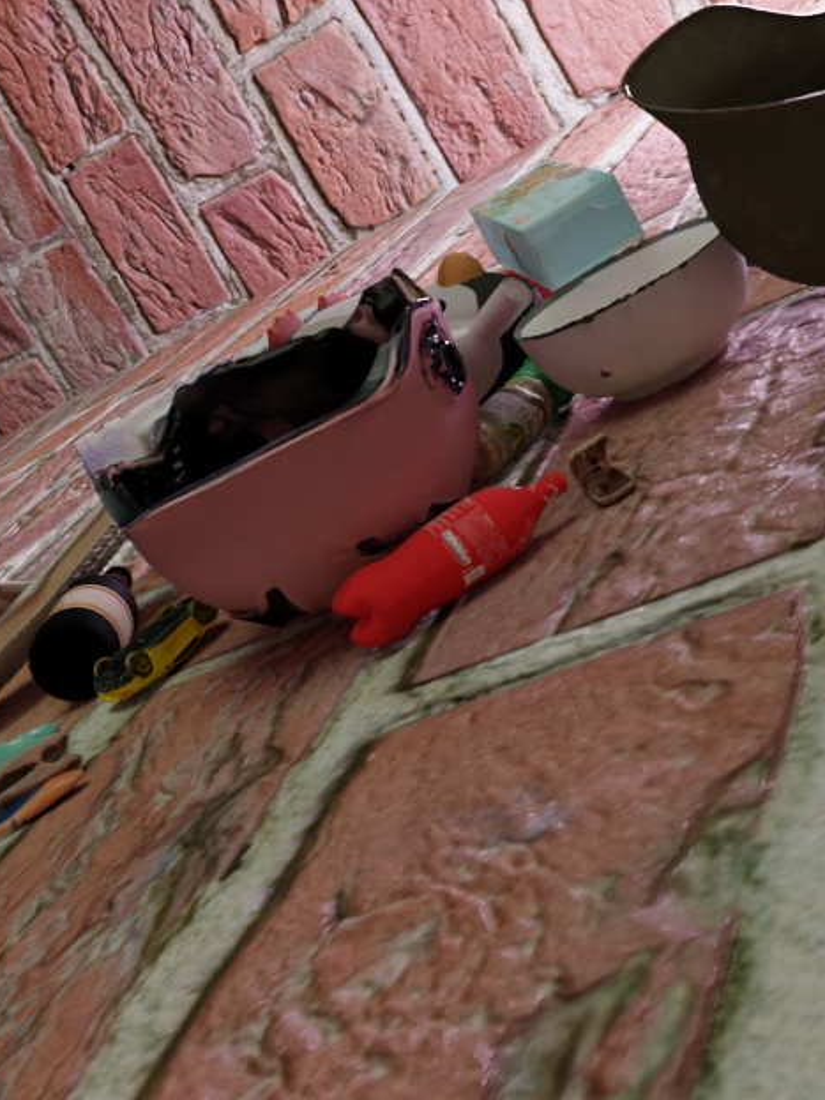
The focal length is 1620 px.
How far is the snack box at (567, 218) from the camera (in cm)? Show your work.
Endpoints: (496, 262), (621, 185)
Actual span ≈ 10.4 cm
Apparent span = √((621 − 496)² + (262 − 185)²) = 147 px
Distance from the camera = focal length × actual span / apparent span = 1620 × 10.4 / 147 = 114.6 cm
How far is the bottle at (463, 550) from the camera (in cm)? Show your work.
Endpoints: (349, 634), (568, 484)
Actual span ≈ 14.0 cm
Apparent span = √((568 − 349)² + (634 − 484)²) = 265 px
Distance from the camera = focal length × actual span / apparent span = 1620 × 14.0 / 265 = 85.6 cm
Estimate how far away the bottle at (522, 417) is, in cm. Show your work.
Endpoints: (562, 387), (473, 482)
Actual span ≈ 8.6 cm
Apparent span = √((562 − 473)² + (482 − 387)²) = 130 px
Distance from the camera = focal length × actual span / apparent span = 1620 × 8.6 / 130 = 107.2 cm
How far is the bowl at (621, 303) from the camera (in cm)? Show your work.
Endpoints: (541, 371), (742, 257)
Actual span ≈ 14.7 cm
Apparent span = √((742 − 541)² + (371 − 257)²) = 231 px
Distance from the camera = focal length × actual span / apparent span = 1620 × 14.7 / 231 = 103.1 cm
